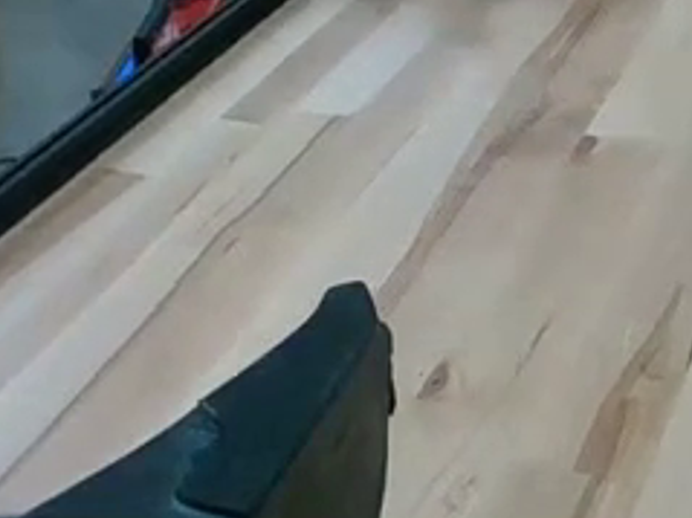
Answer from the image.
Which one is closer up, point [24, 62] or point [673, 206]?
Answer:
point [673, 206]
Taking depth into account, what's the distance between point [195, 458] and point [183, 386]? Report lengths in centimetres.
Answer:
32.0 cm
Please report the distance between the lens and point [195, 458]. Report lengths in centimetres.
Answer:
7.0 cm
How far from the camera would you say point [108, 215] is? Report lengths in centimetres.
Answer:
49.9 cm
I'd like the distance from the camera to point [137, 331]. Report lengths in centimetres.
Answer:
41.9 cm
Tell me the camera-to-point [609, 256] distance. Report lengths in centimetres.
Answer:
36.2 cm
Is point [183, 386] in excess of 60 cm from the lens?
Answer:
no
